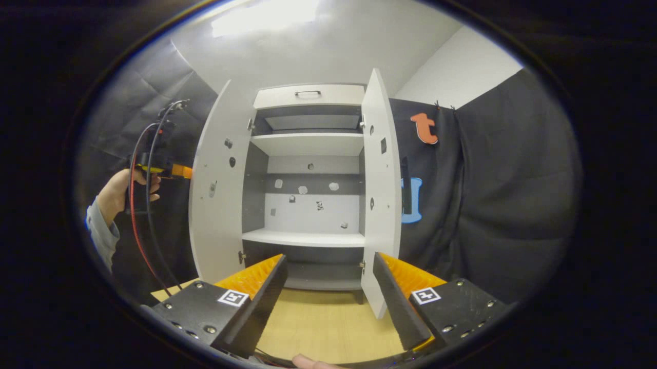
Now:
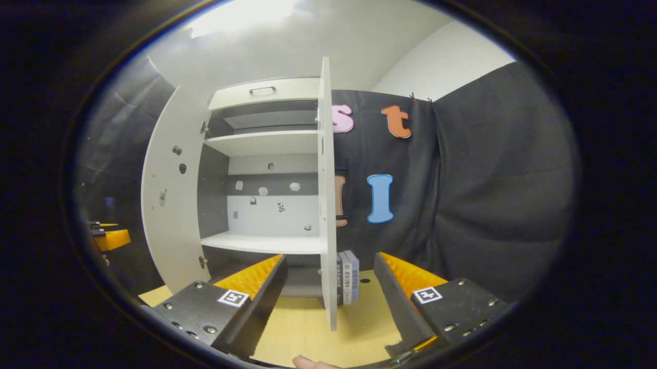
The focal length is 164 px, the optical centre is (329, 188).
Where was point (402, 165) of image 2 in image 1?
[430, 170]
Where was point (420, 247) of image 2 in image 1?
[444, 246]
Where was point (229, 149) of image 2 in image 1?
[270, 149]
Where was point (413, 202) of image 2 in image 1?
[440, 204]
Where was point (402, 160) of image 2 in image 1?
[430, 165]
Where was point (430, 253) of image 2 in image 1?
[453, 253]
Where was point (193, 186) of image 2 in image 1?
[240, 180]
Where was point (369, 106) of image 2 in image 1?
[398, 113]
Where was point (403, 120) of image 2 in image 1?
[430, 127]
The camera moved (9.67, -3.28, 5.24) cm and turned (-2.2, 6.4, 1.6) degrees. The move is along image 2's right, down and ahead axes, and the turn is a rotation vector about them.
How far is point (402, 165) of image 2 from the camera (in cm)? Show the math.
Same point in image 1: (430, 170)
Lens distortion: too large to triangulate
Depth ≈ 93.4 cm
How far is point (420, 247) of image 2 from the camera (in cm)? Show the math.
Same point in image 1: (444, 246)
Lens distortion: too large to triangulate
Depth ≈ 92.7 cm
